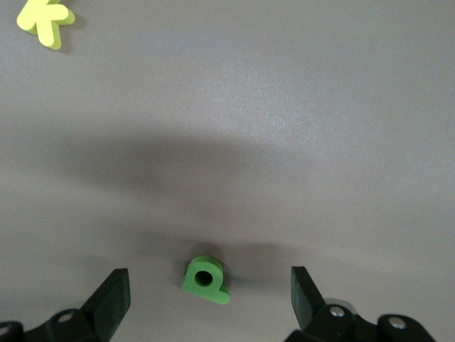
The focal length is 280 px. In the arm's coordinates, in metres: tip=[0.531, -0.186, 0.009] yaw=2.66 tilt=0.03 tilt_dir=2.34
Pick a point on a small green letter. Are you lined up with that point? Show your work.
Small green letter: at (205, 280)
Going straight down, the gripper lands at: (210, 266)
Error right in the picture ≈ -0.004 m
Error up in the picture ≈ -0.012 m
Picture right, in the arm's axes = (cos(yaw), sin(yaw)) = (cos(2.66), sin(2.66)) = (-0.886, 0.463)
Picture up, in the arm's axes = (-sin(yaw), cos(yaw)) = (-0.463, -0.886)
Move = error right × picture right + error up × picture up = -0.004 × (-0.886, 0.463) + (-0.012) × (-0.463, -0.886) = (0.009, 0.009) m
Goal = tip + move = (0.531, -0.186) + (0.009, 0.009) = (0.540, -0.177) m
Length of the move = √(0.009² + 0.009²) = 0.013 m
Lined up (within 0.02 m)? 0.013 < 0.02, so yes
